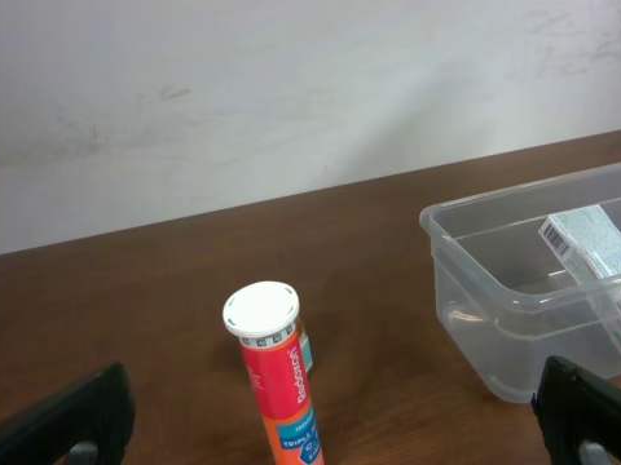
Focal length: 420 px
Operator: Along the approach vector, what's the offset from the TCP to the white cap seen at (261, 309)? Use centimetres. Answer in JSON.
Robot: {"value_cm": 7.9}
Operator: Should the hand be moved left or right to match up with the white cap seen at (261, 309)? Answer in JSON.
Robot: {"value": "left"}
